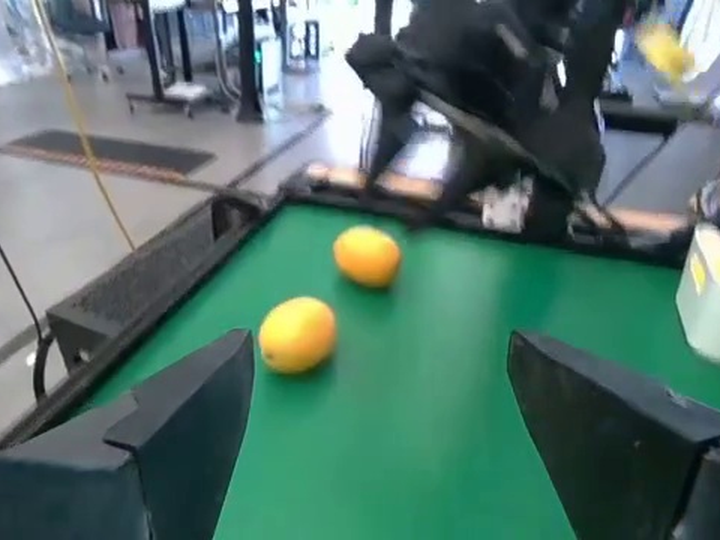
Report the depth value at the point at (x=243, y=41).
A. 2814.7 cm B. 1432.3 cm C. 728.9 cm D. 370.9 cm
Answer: D. 370.9 cm
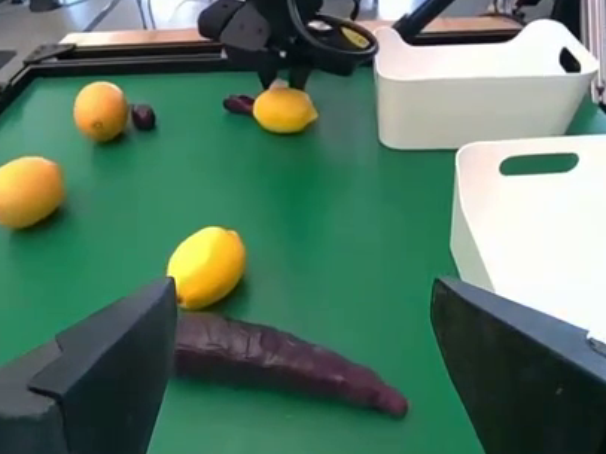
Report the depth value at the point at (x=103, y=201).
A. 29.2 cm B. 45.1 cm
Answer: B. 45.1 cm
